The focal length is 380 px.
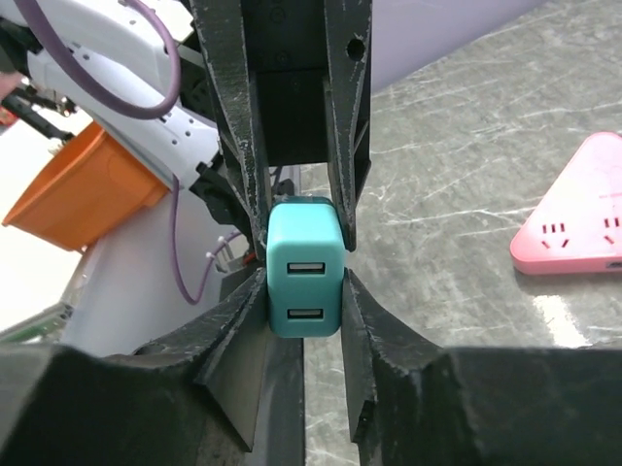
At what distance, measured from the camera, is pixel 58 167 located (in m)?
0.948

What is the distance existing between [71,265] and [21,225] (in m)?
0.132

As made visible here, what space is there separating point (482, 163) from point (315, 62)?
33.1 cm

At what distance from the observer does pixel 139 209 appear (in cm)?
86.5

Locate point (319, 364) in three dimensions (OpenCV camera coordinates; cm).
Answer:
(0.1, 13.4, 38.3)

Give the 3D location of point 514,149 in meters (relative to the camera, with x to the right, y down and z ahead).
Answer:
(0.220, -0.091, 0.426)

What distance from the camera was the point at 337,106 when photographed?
15.2 centimetres

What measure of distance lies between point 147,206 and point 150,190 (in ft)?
0.143

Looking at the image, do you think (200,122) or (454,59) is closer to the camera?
(200,122)

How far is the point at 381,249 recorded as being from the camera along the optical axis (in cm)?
43.6

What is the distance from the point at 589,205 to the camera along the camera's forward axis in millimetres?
303

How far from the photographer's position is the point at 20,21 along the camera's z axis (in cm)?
33.1

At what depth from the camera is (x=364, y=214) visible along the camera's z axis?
485 millimetres

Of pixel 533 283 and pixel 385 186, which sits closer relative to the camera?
pixel 533 283

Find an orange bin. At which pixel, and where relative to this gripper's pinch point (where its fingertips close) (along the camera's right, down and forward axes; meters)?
(83, 189), offset (-0.472, -0.102, 0.621)

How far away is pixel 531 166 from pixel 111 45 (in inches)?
16.32

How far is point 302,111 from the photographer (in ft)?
0.591
